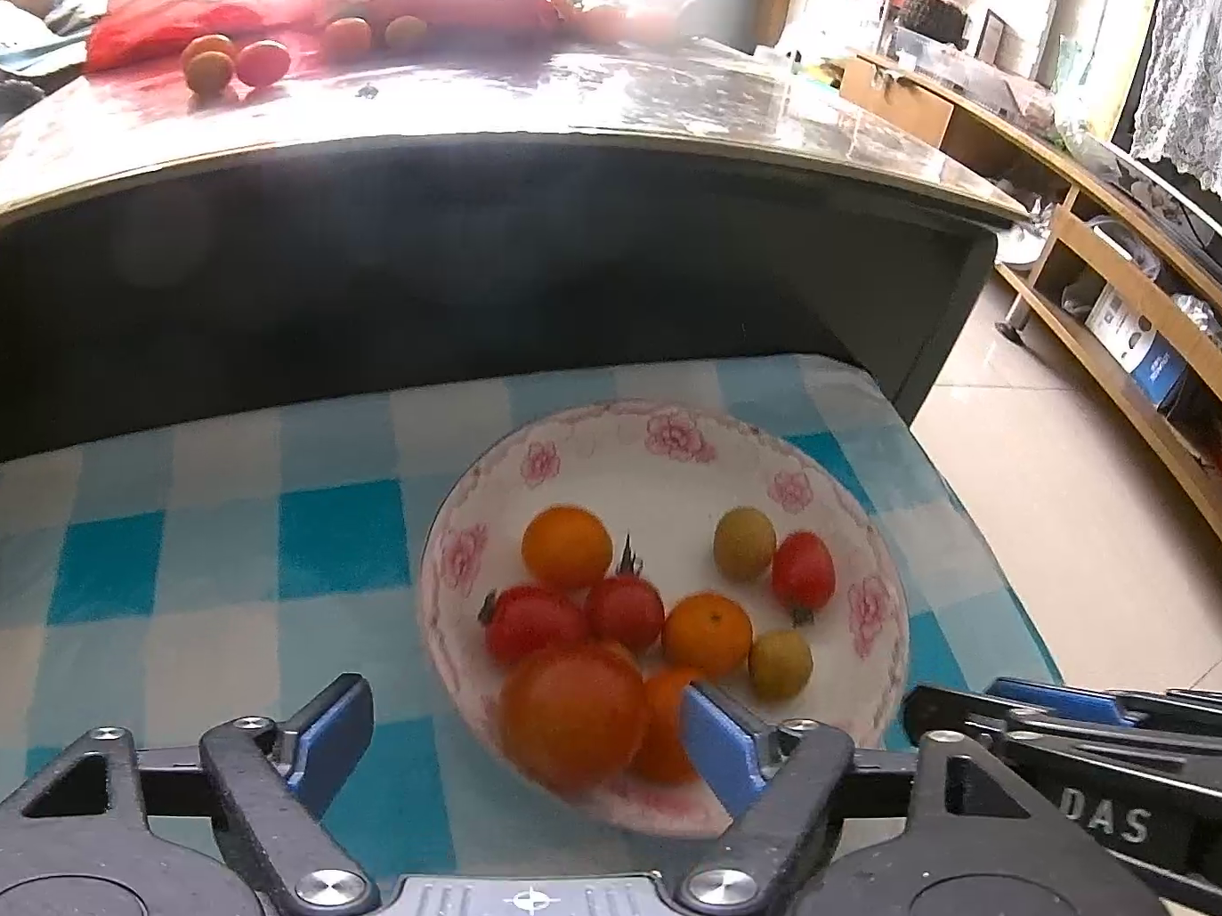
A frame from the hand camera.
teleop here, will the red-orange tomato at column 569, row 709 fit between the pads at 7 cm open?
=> Yes
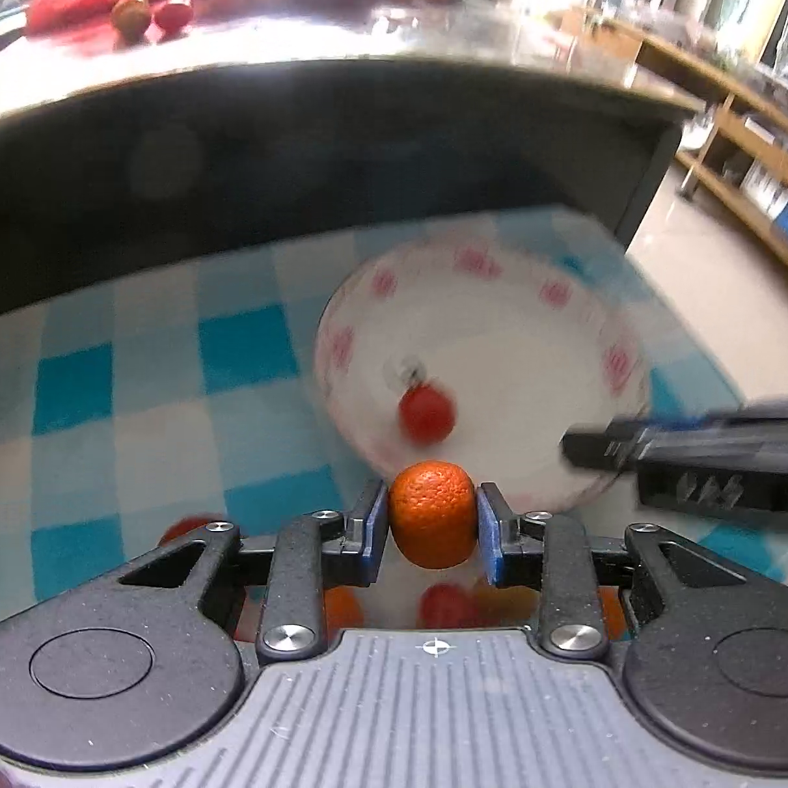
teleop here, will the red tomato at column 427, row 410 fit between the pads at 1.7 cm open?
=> No
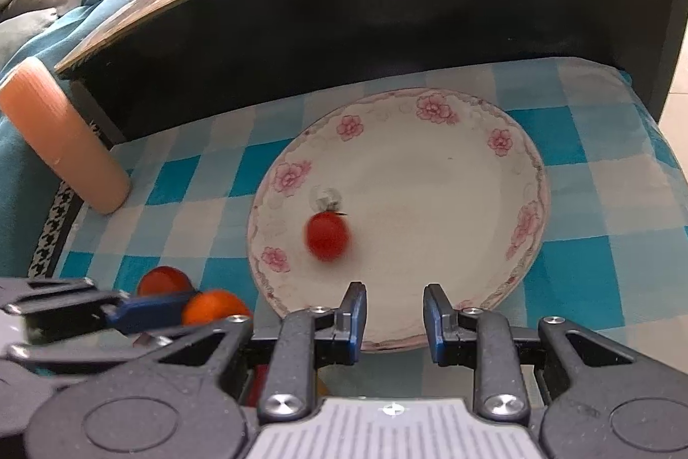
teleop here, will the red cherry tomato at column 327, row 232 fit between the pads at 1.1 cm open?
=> No
